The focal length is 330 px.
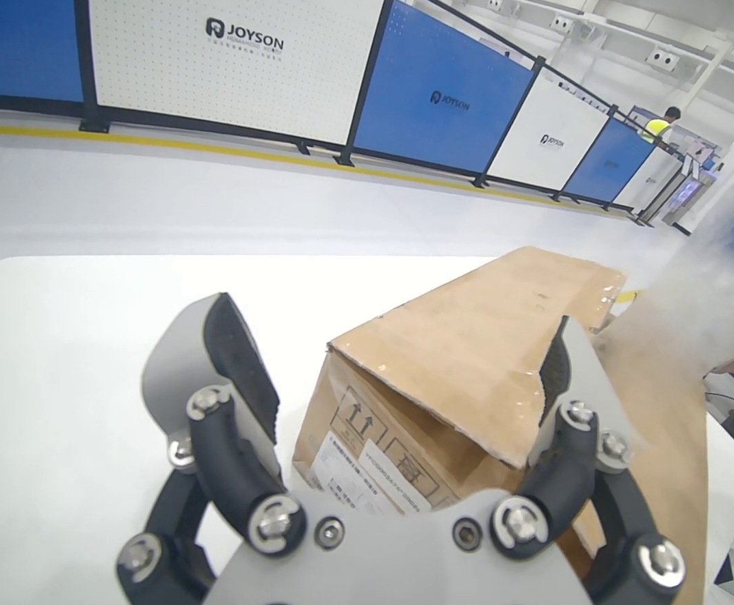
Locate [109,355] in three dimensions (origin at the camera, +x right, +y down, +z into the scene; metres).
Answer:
(-0.239, 0.049, 0.315)

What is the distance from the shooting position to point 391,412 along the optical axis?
176 millimetres

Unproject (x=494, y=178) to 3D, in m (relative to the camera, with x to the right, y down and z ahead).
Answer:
(1.340, -1.317, 3.330)

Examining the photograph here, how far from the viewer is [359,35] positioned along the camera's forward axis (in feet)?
6.53

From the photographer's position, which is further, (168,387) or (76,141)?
(76,141)

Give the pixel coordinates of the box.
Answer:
(467, 353)

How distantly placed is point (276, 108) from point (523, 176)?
8.832 feet

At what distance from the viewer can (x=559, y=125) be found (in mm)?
3143

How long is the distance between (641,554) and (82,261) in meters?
0.51

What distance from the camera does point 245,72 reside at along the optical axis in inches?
76.15

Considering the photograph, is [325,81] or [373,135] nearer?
[325,81]

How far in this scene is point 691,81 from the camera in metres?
4.51

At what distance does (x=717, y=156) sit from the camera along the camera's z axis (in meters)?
4.38

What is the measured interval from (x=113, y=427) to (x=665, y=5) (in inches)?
340.48

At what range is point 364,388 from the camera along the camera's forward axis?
185 mm

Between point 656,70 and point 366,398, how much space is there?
787.7 centimetres

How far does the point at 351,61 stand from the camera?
208.8 centimetres

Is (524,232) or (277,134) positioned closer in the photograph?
(277,134)
